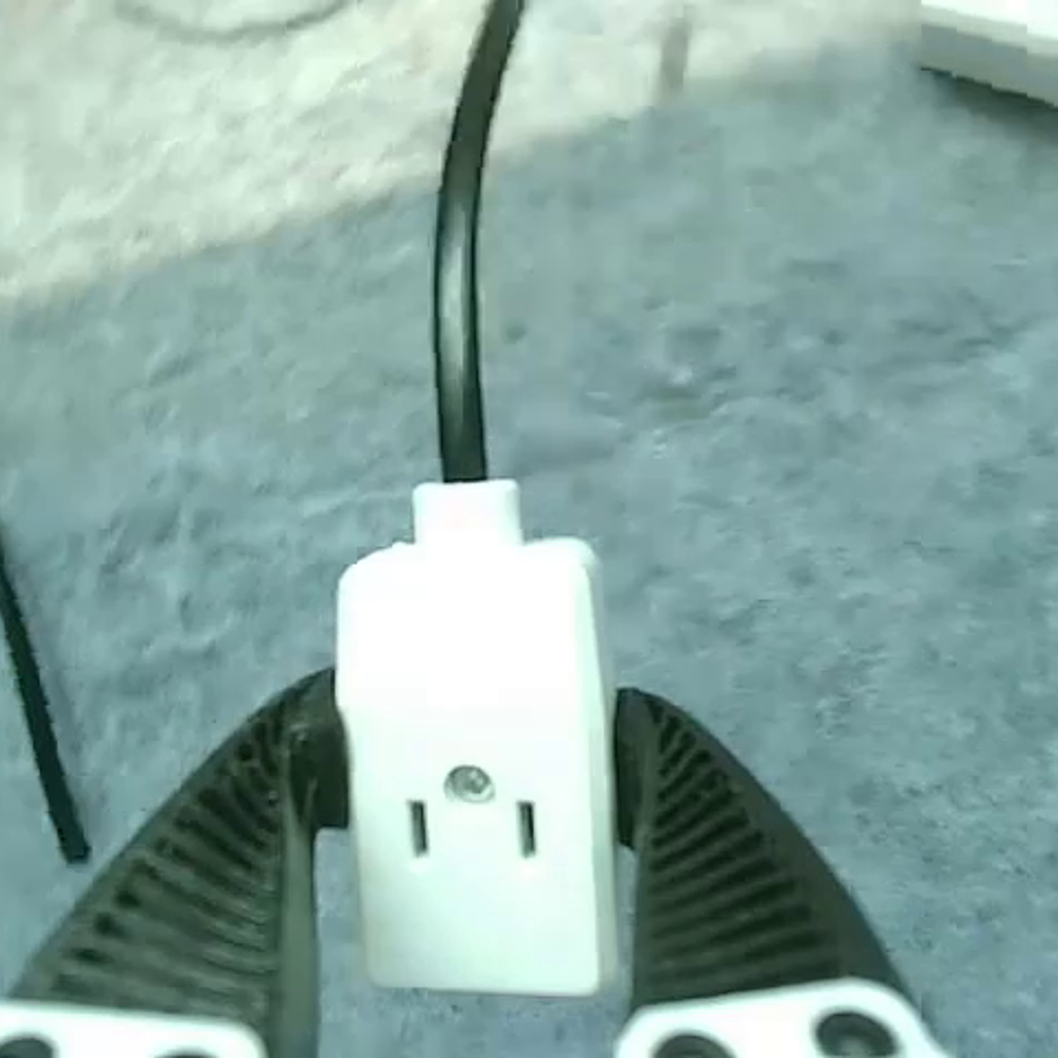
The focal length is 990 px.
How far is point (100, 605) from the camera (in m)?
0.221
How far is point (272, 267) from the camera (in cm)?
21.3
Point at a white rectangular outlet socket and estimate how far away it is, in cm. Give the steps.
Pixel: (470, 660)
Edges: (347, 738), (609, 738)
Size in pixels = 609 − 347 = 262 px
True size ≈ 3.1 cm
Distance = focal length × true size ÷ size in pixels = 990 × 3.1 ÷ 262 = 11.7 cm
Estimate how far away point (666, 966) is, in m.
0.085
